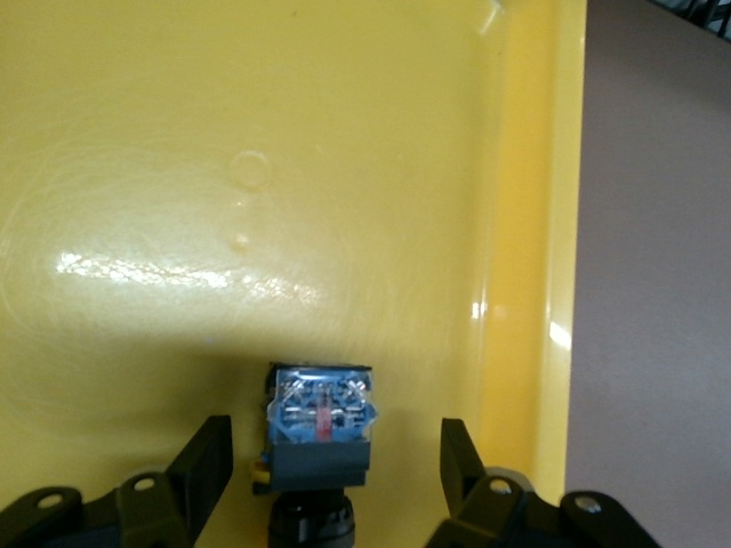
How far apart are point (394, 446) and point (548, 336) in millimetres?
77

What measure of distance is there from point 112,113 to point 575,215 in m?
0.185

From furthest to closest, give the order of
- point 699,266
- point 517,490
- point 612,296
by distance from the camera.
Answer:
point 699,266 > point 612,296 > point 517,490

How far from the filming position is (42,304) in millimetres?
148

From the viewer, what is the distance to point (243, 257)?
6.72 inches

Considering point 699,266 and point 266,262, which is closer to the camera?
point 266,262

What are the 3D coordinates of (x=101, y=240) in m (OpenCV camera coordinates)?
(-0.095, -0.013, 0.155)

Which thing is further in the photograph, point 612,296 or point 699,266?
point 699,266

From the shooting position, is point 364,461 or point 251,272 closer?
point 364,461

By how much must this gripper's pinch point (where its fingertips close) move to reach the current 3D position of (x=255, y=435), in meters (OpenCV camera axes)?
(-0.032, 0.001, 0.002)

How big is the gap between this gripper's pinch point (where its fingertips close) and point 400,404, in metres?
0.033

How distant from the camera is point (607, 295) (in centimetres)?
22.9

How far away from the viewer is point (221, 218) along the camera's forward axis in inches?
6.66

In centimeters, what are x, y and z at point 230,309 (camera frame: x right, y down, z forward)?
(-5.2, 1.3, 16.7)

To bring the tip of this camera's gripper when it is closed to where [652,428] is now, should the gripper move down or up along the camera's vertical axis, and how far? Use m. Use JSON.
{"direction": "down", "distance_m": 0.020}

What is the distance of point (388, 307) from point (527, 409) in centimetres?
6.9

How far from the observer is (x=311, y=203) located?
7.13 inches

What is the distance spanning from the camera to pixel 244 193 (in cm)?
17.3

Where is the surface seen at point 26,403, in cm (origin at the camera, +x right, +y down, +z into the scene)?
(-11.2, 4.2, 14.4)

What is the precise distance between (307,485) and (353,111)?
149 millimetres

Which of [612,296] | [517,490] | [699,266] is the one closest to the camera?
[517,490]

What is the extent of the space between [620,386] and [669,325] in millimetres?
49

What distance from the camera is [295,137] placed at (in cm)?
18.2

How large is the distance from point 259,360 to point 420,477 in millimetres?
84

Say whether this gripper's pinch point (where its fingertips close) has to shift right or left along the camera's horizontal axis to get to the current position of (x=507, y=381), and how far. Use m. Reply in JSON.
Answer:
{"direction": "right", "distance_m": 0.070}

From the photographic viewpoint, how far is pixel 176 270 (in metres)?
0.162

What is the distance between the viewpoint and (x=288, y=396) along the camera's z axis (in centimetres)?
14.7
